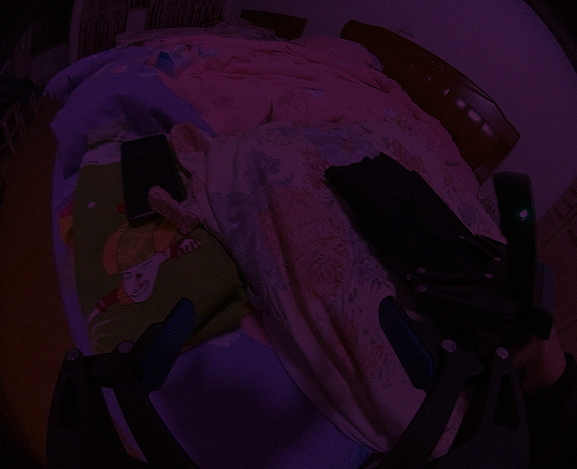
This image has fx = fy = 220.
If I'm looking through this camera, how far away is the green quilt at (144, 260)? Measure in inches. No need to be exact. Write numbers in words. eight inches
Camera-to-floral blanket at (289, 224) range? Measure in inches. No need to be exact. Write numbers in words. seven inches
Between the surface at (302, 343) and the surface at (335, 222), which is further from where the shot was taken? the surface at (335, 222)
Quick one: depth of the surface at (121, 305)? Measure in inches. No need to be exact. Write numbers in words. six inches
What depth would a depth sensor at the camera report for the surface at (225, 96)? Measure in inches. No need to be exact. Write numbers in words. fourteen inches
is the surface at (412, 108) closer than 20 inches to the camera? no
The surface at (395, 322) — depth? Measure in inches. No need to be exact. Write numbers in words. three inches
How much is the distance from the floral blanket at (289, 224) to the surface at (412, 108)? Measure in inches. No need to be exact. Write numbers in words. fifty-five inches
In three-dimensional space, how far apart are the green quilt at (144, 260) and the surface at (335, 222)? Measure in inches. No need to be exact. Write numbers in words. eight inches
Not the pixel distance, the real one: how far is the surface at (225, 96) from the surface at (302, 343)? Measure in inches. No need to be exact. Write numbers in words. sixteen inches
